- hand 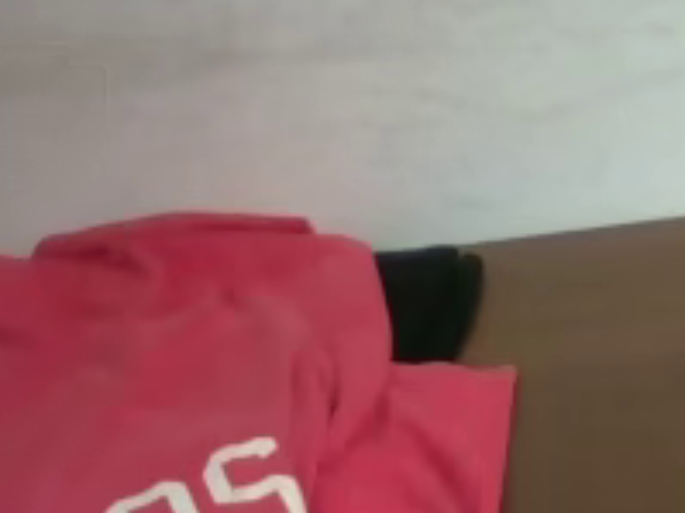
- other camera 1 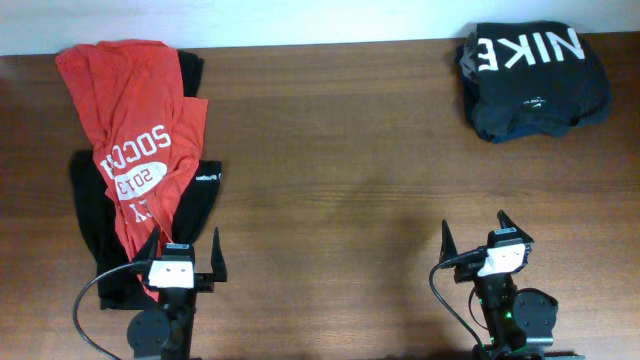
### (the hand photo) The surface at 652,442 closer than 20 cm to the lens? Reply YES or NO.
NO.

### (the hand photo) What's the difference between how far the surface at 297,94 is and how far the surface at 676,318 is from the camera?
10.7 cm.

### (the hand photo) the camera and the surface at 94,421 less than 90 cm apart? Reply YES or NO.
YES.

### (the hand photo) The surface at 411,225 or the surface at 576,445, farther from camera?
The surface at 411,225.

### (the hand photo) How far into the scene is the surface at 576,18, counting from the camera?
56.9 cm.

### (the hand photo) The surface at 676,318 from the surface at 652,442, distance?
10.2 cm.

